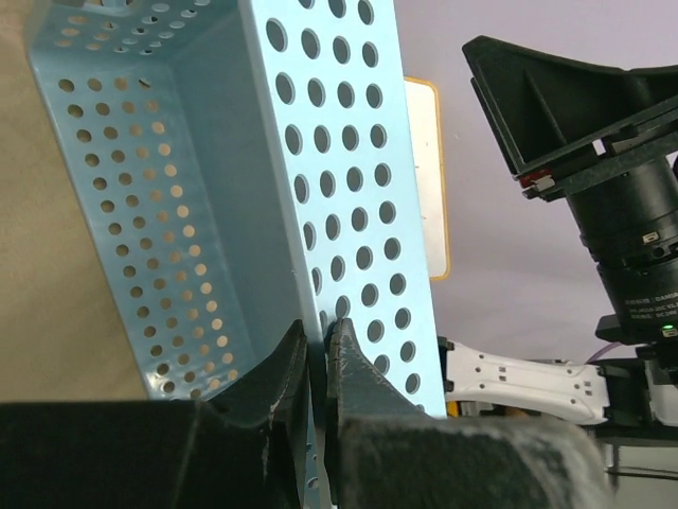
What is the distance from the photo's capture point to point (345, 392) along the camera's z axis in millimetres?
82

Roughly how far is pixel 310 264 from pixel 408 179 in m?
0.06

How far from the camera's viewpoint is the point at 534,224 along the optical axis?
0.66 meters

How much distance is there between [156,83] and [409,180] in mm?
146

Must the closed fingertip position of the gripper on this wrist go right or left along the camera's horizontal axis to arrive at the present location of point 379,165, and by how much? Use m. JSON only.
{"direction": "right", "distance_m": 0.021}

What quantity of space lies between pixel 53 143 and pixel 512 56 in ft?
0.85

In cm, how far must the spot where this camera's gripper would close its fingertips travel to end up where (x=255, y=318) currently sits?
9.7

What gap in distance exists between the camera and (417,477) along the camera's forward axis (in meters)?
0.03

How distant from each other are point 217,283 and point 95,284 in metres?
0.09

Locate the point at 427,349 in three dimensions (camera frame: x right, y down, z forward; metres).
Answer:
(0.034, 0.037, 0.169)

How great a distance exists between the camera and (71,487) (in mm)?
29

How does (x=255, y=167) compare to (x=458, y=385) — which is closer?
(x=255, y=167)

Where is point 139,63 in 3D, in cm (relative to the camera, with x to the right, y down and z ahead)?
(-10.4, -9.9, 20.7)

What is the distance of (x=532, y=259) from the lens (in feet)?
2.24

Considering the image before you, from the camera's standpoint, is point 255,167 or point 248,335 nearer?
point 255,167

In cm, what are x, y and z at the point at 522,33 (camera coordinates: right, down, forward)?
(24.2, -30.4, 55.3)

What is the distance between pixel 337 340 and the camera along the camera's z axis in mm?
119

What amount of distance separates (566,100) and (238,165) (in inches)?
6.70

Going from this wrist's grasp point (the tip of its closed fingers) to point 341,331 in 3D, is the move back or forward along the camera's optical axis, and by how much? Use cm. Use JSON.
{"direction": "back", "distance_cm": 2.0}

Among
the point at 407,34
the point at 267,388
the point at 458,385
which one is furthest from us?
the point at 407,34

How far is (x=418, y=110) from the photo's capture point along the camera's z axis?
1.964 feet

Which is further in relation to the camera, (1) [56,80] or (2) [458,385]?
(2) [458,385]

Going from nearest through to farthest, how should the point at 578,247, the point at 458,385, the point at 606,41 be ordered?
1. the point at 458,385
2. the point at 606,41
3. the point at 578,247

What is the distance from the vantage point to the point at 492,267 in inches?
28.14

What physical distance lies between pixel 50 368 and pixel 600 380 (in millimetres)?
503

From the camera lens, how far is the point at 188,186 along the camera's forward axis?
22.3 centimetres

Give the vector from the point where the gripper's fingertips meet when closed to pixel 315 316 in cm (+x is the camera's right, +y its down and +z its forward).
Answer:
(-0.1, -0.7, -2.0)
